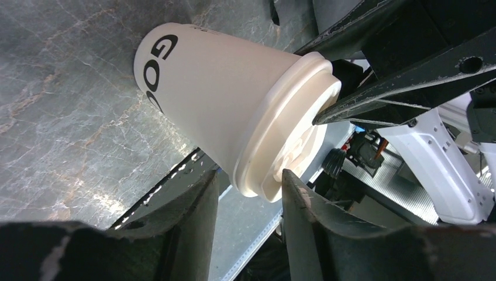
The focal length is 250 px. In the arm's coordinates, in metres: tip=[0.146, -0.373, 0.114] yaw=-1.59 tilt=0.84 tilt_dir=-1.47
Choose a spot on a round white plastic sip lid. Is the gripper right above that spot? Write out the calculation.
Round white plastic sip lid: pixel (283, 146)
Going straight down, the gripper lands at: (248, 172)
Error right in the image ≈ 0.007 m
Error up in the image ≈ 0.028 m
Image right, in the arm's axes = (cos(yaw), sin(yaw)) = (cos(-1.59), sin(-1.59)) = (-0.019, -1.000)
Image up, in the arm's axes = (-sin(yaw), cos(yaw)) = (1.000, -0.019)
Move = error right × image right + error up × image up = 0.007 × (-0.019, -1.000) + 0.028 × (1.000, -0.019) = (0.028, -0.008) m
New position = tip + move = (0.146, -0.373) + (0.028, -0.008) = (0.174, -0.381) m
Distance to move = √(0.028² + (-0.008)²) = 0.029 m
Lined up (within 0.02 m)? 0.029 ≥ 0.02, so no
